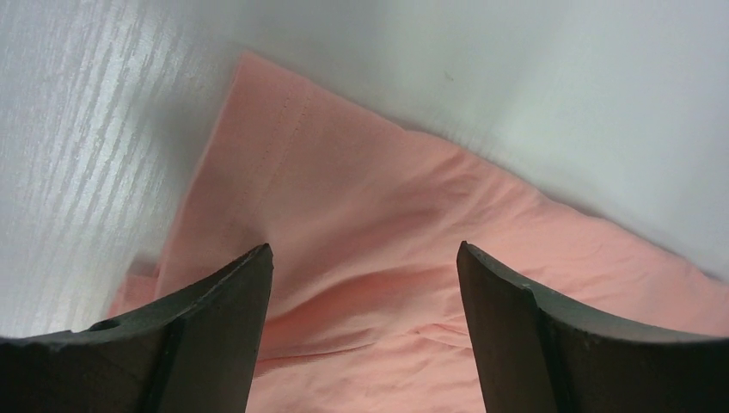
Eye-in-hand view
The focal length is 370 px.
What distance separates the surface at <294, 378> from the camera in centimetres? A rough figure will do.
19 cm.
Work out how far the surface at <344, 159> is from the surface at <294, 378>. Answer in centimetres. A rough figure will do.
12 cm.
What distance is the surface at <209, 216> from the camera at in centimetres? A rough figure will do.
14 cm.
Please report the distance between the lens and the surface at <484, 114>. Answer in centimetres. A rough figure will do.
17 cm.
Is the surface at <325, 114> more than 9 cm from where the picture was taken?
Yes.
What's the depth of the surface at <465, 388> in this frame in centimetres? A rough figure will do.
25 cm.
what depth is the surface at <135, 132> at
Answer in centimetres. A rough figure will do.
12 cm.
